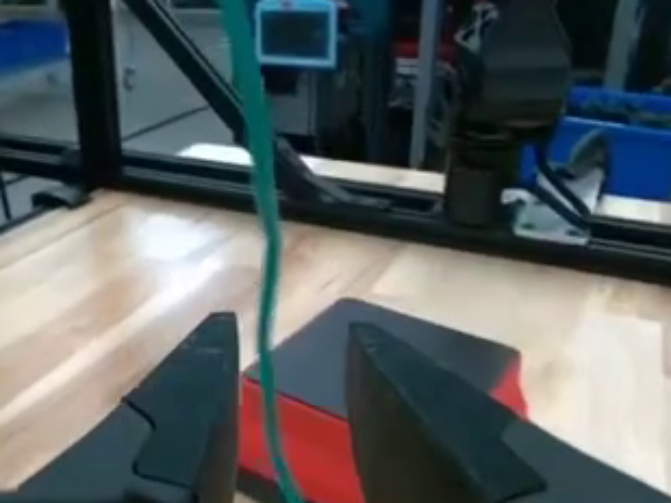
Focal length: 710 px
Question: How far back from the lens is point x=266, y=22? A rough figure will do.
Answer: 2364 mm.

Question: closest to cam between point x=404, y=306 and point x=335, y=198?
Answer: Point x=404, y=306.

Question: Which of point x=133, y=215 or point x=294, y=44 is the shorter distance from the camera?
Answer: Point x=133, y=215.

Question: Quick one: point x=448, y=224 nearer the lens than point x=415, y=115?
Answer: Yes.

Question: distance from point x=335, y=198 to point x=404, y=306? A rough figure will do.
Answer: 146 mm.

